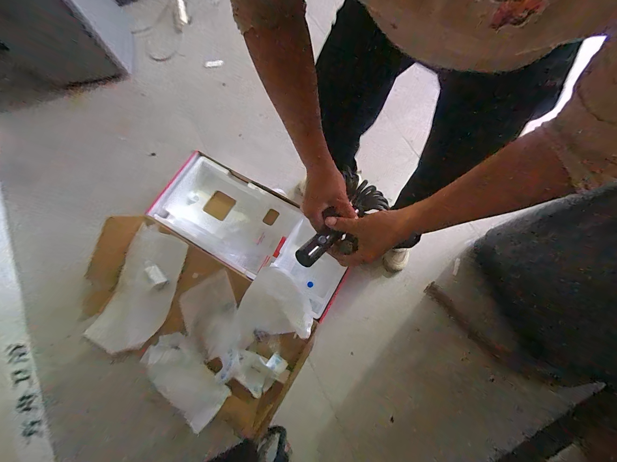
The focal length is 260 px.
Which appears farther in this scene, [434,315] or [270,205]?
[270,205]

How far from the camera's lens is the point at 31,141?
95.9 centimetres

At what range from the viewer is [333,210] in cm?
38.9

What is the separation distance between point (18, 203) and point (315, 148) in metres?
1.226

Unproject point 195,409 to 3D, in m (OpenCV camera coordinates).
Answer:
(-0.322, 0.511, 0.749)

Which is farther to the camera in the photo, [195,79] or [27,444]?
[195,79]

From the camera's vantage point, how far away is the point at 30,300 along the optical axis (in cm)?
85.9

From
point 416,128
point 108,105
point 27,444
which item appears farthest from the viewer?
point 108,105

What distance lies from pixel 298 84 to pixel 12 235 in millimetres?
1220

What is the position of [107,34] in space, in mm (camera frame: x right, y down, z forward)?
(-803, -784, 1045)

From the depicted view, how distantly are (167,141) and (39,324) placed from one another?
0.790 meters

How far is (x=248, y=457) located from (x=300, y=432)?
6.60 inches

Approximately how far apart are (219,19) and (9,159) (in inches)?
41.07

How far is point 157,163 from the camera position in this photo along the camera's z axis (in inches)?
44.12

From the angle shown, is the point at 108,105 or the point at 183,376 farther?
the point at 108,105

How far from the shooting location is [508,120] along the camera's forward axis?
473 millimetres

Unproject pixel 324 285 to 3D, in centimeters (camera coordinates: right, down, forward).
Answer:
(5.5, 19.2, 92.0)

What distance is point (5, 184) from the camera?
947 millimetres

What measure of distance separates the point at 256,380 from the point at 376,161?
89.4 cm

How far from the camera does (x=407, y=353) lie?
873mm

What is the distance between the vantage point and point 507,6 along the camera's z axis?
19.1cm

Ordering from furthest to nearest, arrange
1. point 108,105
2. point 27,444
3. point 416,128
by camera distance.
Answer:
point 108,105 → point 416,128 → point 27,444

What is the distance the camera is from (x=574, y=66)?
395 mm
